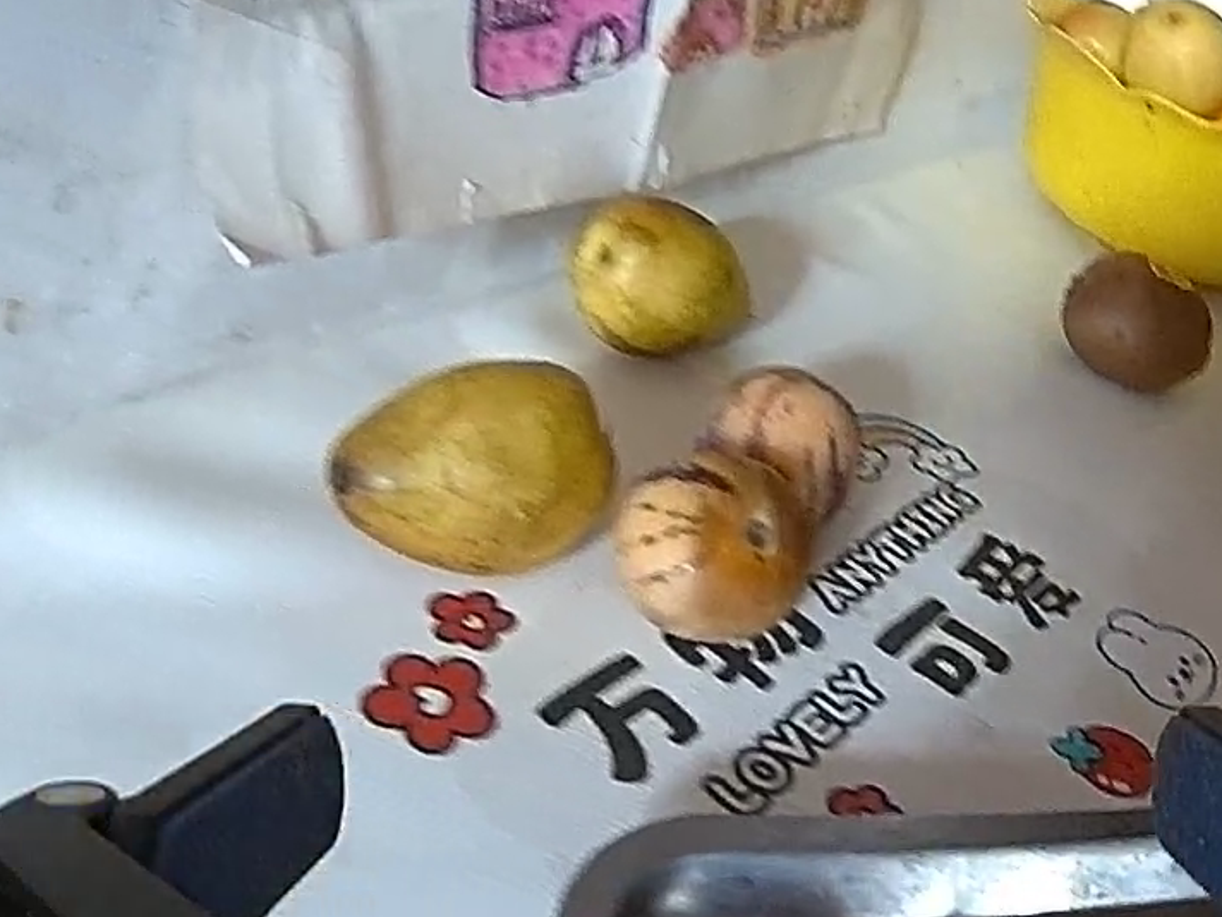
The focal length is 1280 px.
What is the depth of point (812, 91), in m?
0.53
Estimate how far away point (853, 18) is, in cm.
52.7
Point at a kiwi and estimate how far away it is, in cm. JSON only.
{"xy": [1142, 330], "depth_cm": 49.0}
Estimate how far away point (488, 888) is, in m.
0.25
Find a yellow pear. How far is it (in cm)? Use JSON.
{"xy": [483, 469], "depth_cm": 29.7}
